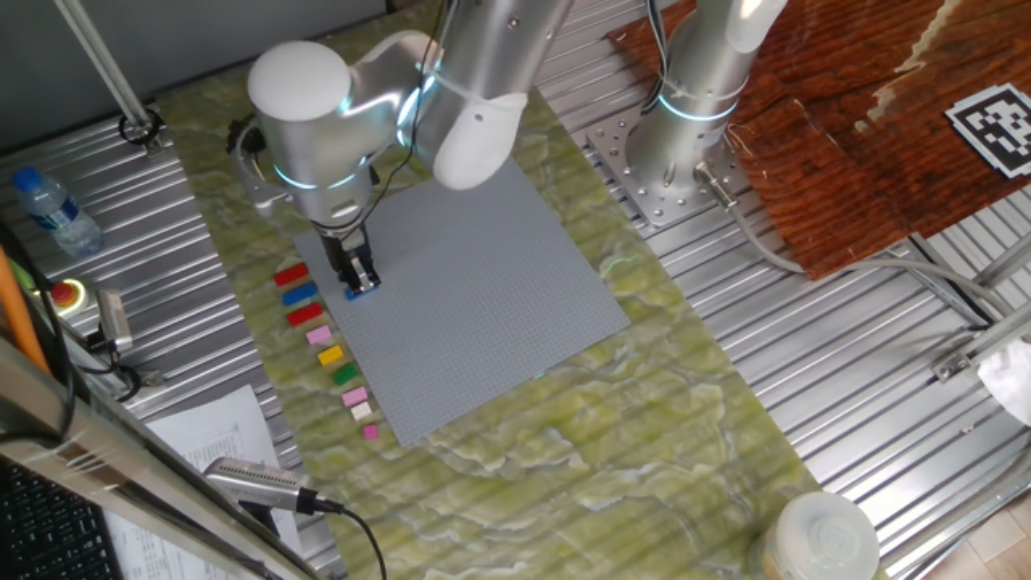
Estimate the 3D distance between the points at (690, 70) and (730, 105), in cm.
10.3
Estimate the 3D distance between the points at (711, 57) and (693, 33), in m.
0.04
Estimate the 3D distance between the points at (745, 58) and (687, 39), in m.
0.08
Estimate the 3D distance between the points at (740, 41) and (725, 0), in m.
0.07
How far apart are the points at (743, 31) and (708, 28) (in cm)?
4.7
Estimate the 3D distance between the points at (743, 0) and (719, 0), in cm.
3.3
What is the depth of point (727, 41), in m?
0.95
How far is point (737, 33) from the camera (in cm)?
93.2
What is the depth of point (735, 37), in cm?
94.2
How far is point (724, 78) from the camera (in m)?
1.01
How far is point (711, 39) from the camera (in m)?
0.96
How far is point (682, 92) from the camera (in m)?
1.05
